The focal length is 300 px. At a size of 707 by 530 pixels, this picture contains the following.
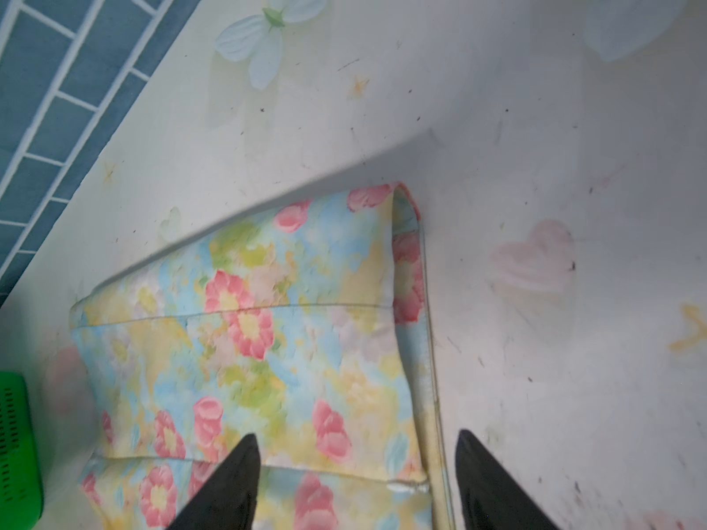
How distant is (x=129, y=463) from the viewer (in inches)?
11.21

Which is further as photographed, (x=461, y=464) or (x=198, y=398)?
(x=198, y=398)

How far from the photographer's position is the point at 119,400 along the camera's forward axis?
29.1cm

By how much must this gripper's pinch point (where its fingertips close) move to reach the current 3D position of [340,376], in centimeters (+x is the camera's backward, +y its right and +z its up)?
(-8.5, -0.6, -0.9)

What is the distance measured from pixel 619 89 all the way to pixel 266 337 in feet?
0.74

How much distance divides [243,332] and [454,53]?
0.696 feet

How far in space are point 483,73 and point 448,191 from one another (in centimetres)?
6.2

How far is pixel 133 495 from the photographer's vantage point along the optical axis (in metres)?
0.27

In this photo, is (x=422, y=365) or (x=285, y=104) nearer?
(x=422, y=365)

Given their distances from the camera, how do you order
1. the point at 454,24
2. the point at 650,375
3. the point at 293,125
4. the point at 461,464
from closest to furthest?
the point at 461,464 → the point at 650,375 → the point at 454,24 → the point at 293,125

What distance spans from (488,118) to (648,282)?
0.340 feet

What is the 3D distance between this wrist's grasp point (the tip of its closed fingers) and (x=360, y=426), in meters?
0.09

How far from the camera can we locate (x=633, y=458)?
0.13 metres

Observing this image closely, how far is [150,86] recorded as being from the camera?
315 mm

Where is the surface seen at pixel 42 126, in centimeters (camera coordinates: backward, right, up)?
(-33.3, -34.2, 14.2)

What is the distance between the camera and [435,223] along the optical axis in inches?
6.80

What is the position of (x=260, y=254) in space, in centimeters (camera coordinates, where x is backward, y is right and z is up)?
(-19.6, -6.1, 0.6)

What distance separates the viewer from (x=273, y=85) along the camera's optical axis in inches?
9.35

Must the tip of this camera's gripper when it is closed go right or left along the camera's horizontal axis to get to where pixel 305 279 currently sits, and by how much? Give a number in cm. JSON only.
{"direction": "left", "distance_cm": 2.8}

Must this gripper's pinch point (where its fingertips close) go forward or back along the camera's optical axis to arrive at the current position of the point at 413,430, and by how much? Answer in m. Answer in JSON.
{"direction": "forward", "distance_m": 0.066}

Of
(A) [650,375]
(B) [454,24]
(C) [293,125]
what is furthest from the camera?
(C) [293,125]

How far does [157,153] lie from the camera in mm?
303

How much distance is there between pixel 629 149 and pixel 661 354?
3.36 inches

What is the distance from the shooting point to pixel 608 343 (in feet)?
0.44

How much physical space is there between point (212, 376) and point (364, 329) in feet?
0.48

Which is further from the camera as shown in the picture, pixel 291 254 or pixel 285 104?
pixel 285 104

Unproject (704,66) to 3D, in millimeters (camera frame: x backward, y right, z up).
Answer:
(-128, 146, 78)
